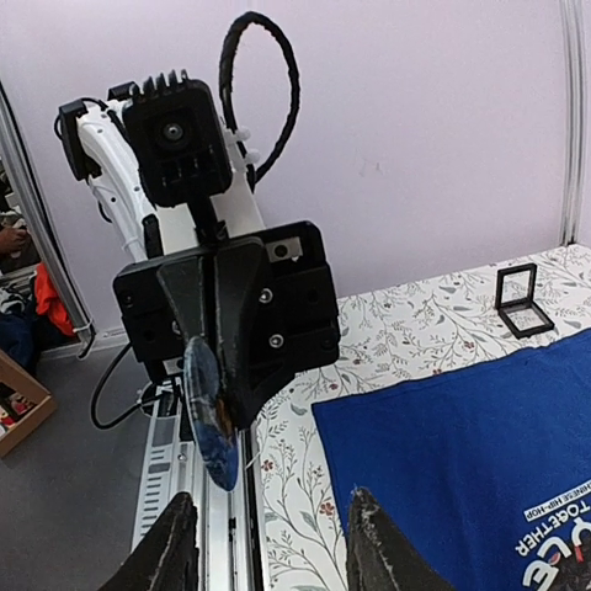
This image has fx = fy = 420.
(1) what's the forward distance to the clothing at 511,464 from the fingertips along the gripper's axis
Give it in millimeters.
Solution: 194
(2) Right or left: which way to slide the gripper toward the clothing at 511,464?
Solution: right
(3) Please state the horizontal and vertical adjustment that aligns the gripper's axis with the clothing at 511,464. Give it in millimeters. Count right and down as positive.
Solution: [264, 237]
